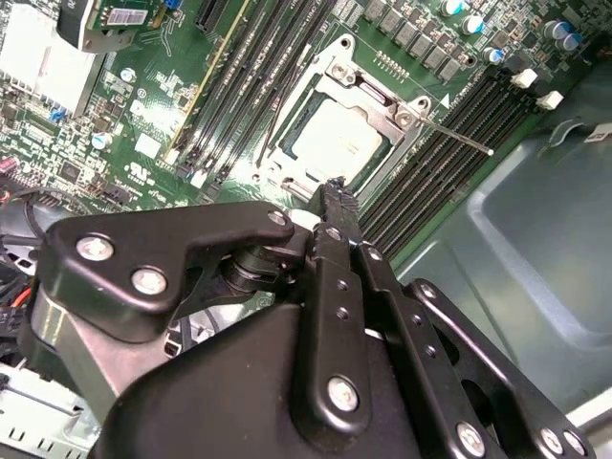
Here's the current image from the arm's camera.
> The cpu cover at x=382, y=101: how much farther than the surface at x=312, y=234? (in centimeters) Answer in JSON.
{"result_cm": 8.4}
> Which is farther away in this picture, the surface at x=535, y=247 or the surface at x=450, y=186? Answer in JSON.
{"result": "surface at x=450, y=186"}
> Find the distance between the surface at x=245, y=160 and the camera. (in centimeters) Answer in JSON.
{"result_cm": 23.6}
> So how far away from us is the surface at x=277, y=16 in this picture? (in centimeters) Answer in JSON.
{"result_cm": 19.7}
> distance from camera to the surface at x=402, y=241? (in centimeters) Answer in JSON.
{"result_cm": 25.8}
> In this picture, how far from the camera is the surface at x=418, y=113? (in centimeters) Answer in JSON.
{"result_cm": 21.8}
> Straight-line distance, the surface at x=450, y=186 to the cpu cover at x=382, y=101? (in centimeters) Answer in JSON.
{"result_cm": 7.1}
